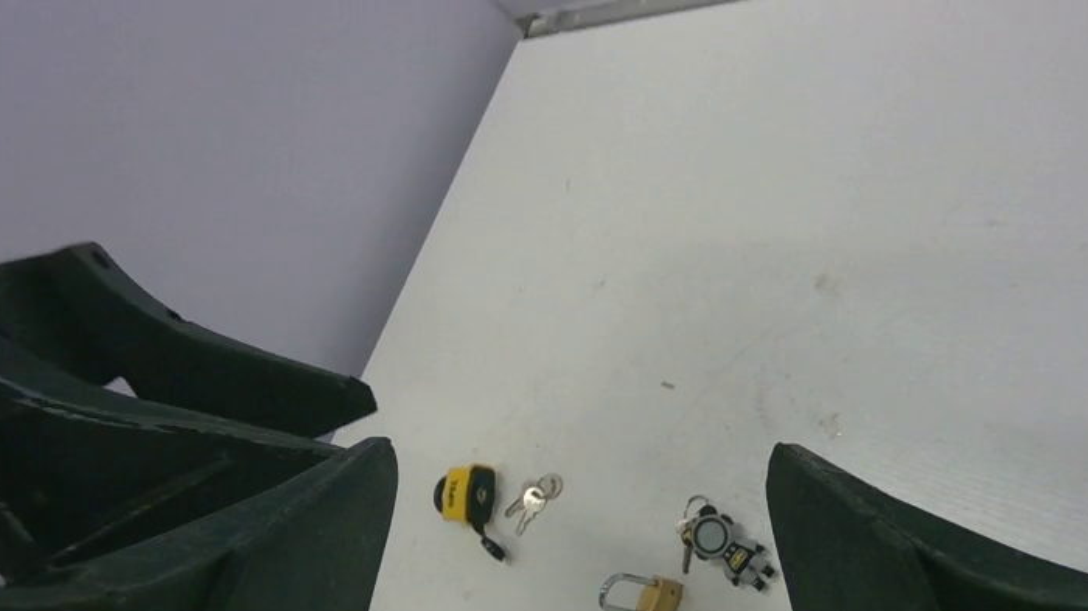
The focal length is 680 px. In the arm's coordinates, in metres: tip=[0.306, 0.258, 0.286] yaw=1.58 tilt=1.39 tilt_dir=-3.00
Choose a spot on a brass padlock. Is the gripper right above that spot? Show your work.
Brass padlock: pixel (659, 597)
Going straight down, the gripper lands at: (903, 604)
Offset right in the image ≈ -0.136 m
Offset up in the image ≈ 0.014 m
Image right, in the arm's axes = (cos(yaw), sin(yaw)) = (cos(1.58), sin(1.58)) = (-0.009, 1.000)
Image up, in the arm's axes = (-sin(yaw), cos(yaw)) = (-1.000, -0.009)
Move = offset right × image right + offset up × image up = -0.136 × (-0.009, 1.000) + 0.014 × (-1.000, -0.009) = (-0.013, -0.136) m
Target = tip + move = (0.306, 0.258) + (-0.013, -0.136) = (0.293, 0.122) m
Length of the move = √((-0.013)² + (-0.136)²) = 0.137 m
Lined up (within 0.02 m)? 0.137 ≥ 0.02, so no
